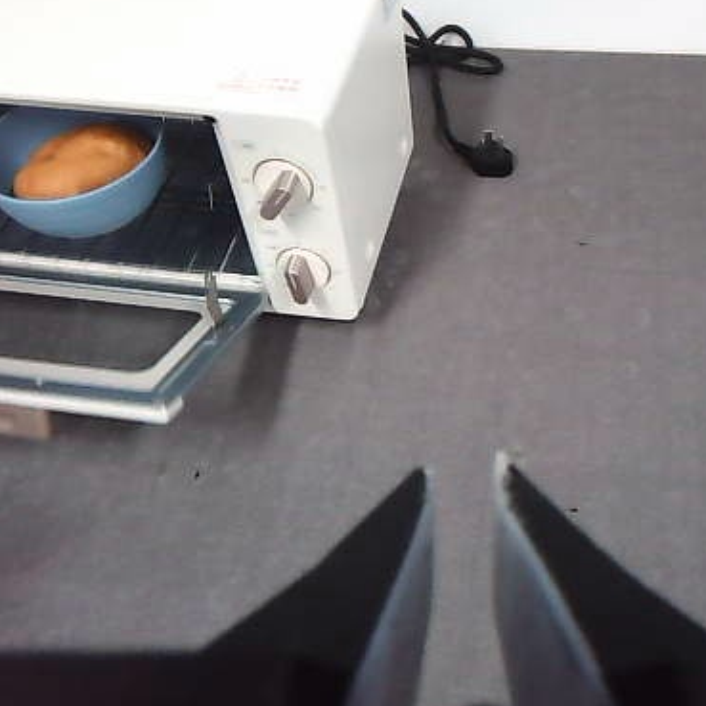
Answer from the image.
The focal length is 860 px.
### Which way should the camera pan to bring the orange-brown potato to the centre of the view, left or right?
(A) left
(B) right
A

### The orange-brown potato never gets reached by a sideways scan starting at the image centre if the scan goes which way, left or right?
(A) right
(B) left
A

